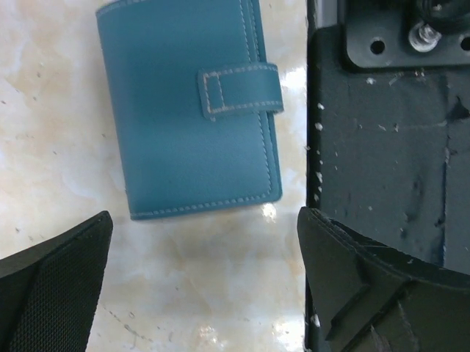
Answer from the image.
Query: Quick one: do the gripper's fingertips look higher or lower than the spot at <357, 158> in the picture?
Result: The gripper's fingertips are lower in the picture.
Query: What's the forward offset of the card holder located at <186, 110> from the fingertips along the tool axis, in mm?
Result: About 35 mm along the axis.
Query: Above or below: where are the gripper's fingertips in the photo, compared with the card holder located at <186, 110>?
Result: In the photo, the gripper's fingertips are below the card holder located at <186, 110>.
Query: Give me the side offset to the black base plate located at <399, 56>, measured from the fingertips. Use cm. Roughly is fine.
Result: Looks like 9 cm right.
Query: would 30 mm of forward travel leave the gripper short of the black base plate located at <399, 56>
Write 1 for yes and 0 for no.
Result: 1
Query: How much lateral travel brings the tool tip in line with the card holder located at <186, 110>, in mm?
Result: 10 mm left or so.
